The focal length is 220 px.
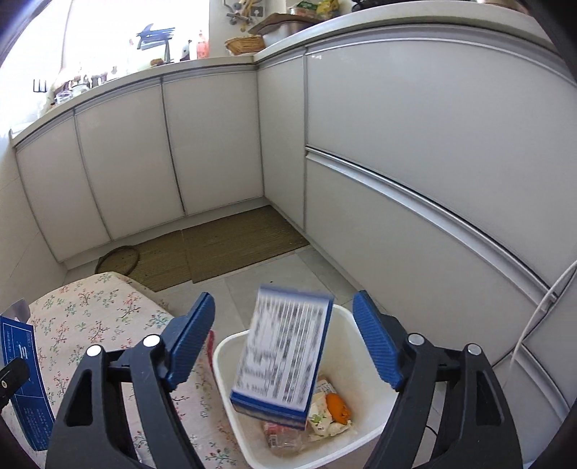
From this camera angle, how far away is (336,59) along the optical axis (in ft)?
1.302

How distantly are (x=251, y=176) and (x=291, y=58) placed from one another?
602mm

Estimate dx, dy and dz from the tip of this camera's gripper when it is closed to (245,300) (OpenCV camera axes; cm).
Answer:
(-12.7, 16.5, 57.3)

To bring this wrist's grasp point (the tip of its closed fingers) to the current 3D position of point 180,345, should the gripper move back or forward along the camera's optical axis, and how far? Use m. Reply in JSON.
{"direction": "back", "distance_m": 0.061}

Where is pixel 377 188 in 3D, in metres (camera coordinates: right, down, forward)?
(0.204, -0.110, 0.448)

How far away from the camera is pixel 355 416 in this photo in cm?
34.6

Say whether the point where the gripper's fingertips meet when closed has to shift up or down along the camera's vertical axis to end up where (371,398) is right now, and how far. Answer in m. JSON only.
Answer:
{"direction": "down", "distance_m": 0.245}

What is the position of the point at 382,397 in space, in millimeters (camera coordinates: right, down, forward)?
(156, 253, 262)

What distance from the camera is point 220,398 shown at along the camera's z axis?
10.32 inches

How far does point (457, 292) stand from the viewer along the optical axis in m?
0.316

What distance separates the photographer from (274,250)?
904 millimetres

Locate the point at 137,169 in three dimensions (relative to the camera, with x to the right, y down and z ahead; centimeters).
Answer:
(-61.9, -29.3, 75.9)

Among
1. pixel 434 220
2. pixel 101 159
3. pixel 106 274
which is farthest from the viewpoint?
pixel 101 159

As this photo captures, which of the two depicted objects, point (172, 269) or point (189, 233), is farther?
point (189, 233)

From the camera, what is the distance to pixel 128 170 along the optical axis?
29.13 inches

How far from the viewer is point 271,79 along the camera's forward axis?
2.264 ft

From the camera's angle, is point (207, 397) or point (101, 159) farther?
point (101, 159)

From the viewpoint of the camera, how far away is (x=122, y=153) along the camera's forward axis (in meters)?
0.687

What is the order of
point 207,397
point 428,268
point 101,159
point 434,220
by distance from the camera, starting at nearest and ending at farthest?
1. point 207,397
2. point 434,220
3. point 428,268
4. point 101,159

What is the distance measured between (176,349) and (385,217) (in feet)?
1.566

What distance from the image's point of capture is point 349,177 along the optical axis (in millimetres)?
520

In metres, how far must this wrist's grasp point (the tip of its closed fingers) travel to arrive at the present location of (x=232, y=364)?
0.251

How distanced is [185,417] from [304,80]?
793 millimetres

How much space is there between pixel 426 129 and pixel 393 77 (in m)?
0.122

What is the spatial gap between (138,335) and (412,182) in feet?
1.872

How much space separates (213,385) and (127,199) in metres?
0.874
